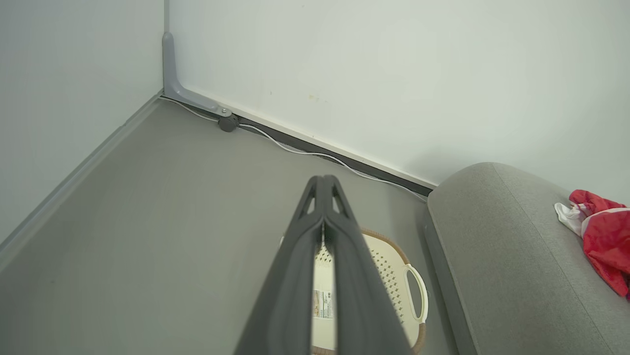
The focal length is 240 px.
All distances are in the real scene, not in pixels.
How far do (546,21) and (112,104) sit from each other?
875mm

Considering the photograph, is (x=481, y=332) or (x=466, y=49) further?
(x=466, y=49)

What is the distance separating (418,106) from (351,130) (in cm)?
18.9

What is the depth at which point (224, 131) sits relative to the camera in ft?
2.19

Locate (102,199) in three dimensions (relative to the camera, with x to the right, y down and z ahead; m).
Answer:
(-0.395, 0.054, 0.438)

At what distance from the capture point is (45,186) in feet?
1.11

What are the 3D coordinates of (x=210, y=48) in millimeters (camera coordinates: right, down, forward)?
(-242, -288, 561)

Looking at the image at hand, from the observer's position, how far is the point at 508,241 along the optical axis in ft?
1.47

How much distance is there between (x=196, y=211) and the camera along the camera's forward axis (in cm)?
49.8

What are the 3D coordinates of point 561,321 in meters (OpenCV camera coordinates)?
(0.376, 0.229, 0.338)

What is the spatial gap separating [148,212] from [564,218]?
2.646ft

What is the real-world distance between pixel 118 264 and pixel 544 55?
3.109ft

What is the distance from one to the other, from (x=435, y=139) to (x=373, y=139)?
179mm

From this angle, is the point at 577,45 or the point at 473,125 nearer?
the point at 577,45

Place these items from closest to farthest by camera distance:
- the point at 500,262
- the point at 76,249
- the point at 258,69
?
the point at 76,249
the point at 500,262
the point at 258,69

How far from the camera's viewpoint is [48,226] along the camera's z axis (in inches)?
14.82

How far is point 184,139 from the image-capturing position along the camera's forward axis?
600 mm

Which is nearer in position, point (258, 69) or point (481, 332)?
point (481, 332)

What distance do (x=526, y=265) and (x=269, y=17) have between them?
2.268 feet

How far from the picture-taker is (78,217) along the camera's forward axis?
15.87 inches

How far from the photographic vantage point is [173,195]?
497mm

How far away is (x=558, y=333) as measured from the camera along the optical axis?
1.096 ft

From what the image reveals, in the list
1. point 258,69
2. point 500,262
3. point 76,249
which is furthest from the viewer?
point 258,69
